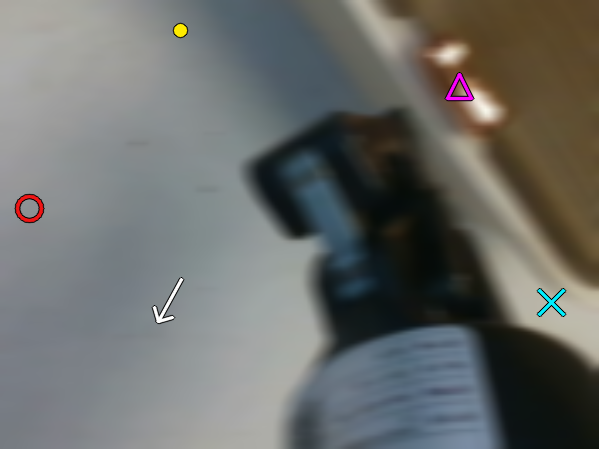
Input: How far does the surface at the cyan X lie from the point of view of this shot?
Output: 47.4 centimeters.
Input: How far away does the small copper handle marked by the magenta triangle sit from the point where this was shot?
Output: 24.1 centimeters.
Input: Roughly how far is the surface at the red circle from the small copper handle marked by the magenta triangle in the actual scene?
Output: 22.6 centimeters.
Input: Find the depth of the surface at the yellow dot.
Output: 34.9 centimeters.
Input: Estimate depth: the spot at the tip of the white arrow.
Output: 38.7 centimeters.
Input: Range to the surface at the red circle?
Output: 34.8 centimeters.
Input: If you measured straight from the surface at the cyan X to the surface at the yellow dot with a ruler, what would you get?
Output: 30.9 centimeters.
